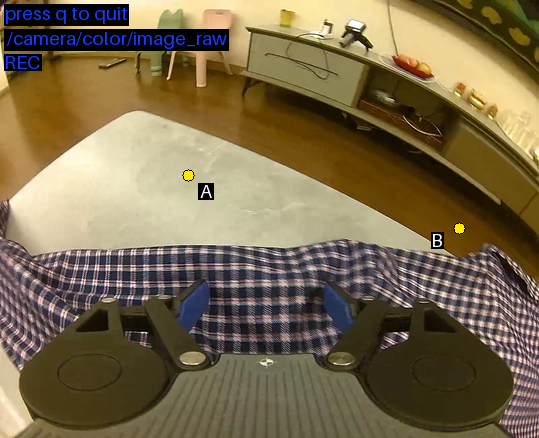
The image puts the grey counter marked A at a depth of 24.9 centimetres.
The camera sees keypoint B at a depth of 92.7 centimetres.
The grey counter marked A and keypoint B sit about 120.4 centimetres from each other.
